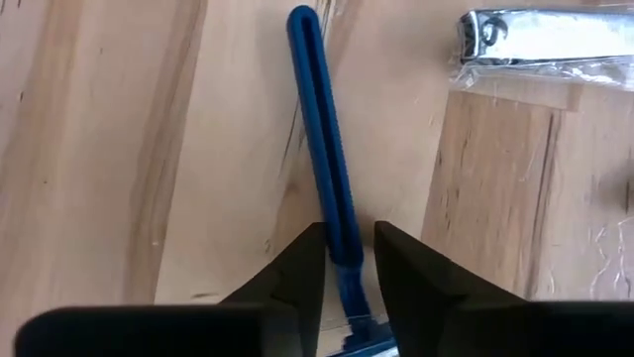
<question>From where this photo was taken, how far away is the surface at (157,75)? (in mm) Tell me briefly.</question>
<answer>107 mm, roughly.</answer>
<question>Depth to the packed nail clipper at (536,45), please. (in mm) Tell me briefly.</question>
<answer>Around 97 mm.</answer>
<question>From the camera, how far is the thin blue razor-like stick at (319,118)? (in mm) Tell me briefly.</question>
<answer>Roughly 100 mm.</answer>
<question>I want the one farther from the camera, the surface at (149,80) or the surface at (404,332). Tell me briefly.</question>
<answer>The surface at (149,80) sits farther back.</answer>
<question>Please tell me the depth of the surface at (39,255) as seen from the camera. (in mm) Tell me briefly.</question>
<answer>112 mm, roughly.</answer>
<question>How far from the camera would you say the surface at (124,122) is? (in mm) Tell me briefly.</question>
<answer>Around 109 mm.</answer>
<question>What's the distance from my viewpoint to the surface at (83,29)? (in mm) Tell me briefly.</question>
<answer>About 108 mm from the camera.</answer>
